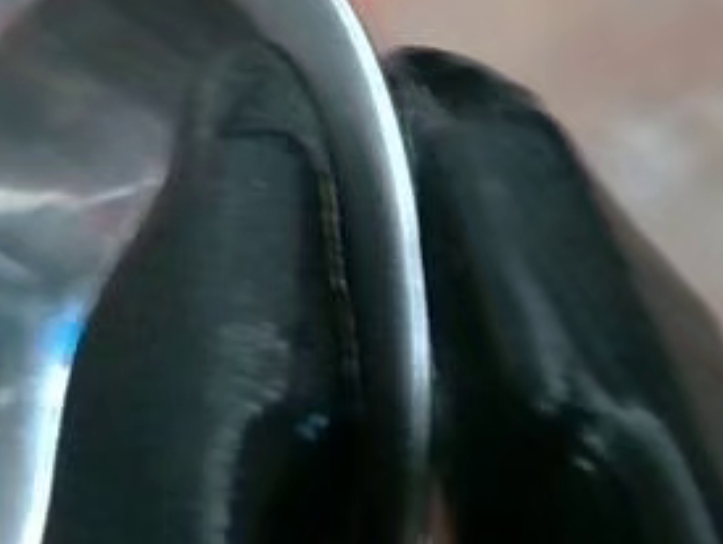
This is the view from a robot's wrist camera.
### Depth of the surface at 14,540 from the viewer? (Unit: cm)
Approximately 15.8 centimetres.

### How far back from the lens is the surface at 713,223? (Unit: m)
Approximately 0.263 metres.

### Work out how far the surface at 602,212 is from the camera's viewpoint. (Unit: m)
Approximately 0.072 metres.

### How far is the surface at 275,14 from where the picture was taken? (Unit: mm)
Approximately 93 millimetres.

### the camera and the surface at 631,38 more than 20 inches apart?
No.

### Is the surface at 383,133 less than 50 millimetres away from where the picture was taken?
No.

